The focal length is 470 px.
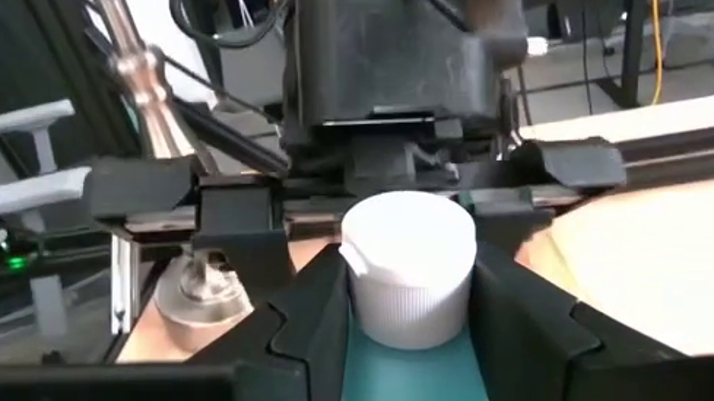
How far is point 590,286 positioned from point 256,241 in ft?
1.116

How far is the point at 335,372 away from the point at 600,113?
2630 mm

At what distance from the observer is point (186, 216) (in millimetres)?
158

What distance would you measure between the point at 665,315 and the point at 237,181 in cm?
35.1

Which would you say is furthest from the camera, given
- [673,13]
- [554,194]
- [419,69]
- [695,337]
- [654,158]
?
[673,13]

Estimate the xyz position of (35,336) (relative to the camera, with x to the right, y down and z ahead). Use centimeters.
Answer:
(-71.8, 30.3, 108.0)

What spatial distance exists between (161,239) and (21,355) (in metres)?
1.179

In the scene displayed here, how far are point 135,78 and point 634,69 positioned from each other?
8.057ft

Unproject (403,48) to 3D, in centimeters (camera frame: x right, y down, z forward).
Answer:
(1.2, -4.0, 12.2)

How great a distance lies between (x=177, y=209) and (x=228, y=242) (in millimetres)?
20

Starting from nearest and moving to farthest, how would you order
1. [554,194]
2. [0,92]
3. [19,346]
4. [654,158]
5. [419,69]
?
[419,69]
[554,194]
[654,158]
[19,346]
[0,92]

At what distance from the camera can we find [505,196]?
16.3 cm

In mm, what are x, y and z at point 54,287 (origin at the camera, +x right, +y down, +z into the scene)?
(-645, 186, 1027)

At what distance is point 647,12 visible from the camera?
6.738 feet

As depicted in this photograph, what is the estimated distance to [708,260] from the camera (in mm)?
392

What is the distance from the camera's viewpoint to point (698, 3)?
293.2 centimetres

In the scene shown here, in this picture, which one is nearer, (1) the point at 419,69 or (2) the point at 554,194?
(1) the point at 419,69

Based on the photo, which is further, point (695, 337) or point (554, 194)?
point (695, 337)

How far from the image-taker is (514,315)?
0.245ft

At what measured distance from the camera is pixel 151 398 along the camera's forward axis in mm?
36

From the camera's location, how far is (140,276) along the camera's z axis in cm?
49.5

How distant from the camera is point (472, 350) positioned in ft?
0.317

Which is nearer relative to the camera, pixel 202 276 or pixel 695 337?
pixel 695 337
